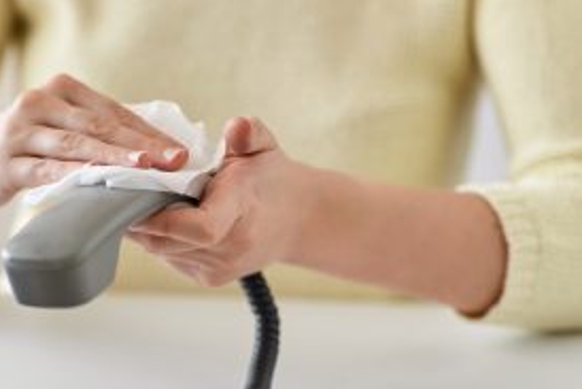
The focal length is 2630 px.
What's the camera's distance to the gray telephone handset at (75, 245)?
1.65 m

